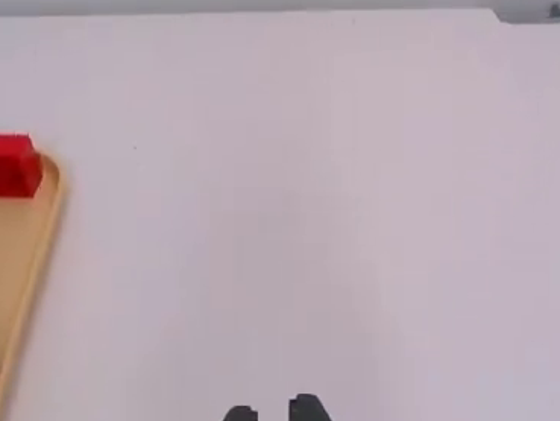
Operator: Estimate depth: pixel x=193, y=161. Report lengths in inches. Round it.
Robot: 14 inches.
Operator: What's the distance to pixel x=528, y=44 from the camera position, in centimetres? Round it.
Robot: 48 centimetres.
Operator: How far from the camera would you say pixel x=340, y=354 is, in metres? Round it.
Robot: 0.27 metres.
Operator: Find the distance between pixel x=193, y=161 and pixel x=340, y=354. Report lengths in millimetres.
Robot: 157 millimetres.
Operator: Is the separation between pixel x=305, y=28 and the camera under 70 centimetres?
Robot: Yes.
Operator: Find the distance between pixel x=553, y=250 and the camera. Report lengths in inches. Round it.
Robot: 13 inches.
